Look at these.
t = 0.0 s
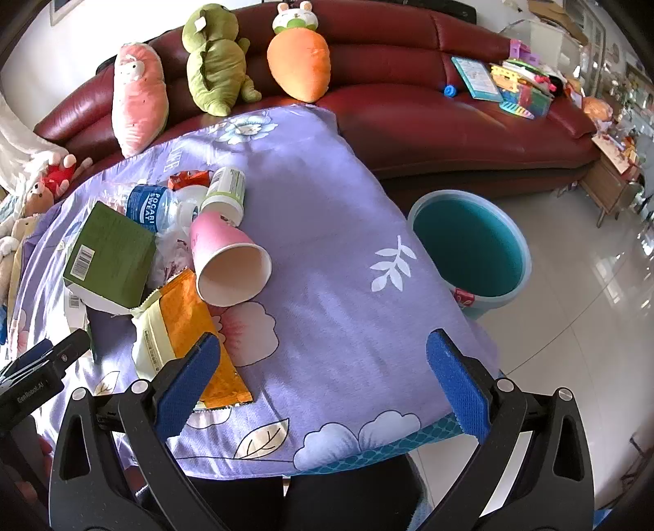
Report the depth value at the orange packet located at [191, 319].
Looks like 7.6 inches.
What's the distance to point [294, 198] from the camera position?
About 12.9 inches.
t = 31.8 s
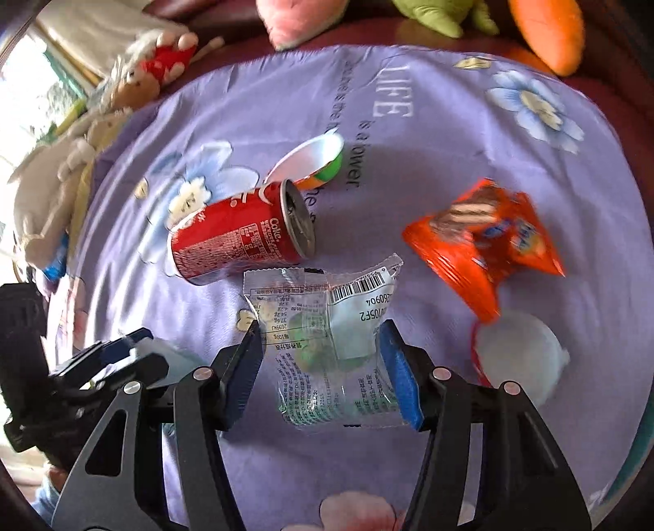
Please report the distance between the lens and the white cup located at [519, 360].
Roughly 4.1 inches.
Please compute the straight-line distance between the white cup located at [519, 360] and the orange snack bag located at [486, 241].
Around 2.9 inches, point to point.
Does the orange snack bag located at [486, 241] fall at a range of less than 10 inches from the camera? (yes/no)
Yes.
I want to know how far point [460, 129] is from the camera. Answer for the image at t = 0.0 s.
Depth: 24.3 inches.
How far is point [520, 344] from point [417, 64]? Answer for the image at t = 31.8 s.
Just about 11.9 inches.
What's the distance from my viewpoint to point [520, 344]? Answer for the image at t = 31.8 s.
Close to 4.2 inches.
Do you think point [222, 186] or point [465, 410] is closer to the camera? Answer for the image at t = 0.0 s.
Point [465, 410] is closest.
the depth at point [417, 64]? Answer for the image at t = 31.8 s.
It's roughly 8.4 inches from the lens.
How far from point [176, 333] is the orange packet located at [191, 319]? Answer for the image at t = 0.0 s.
Best guess: 0.8 inches.
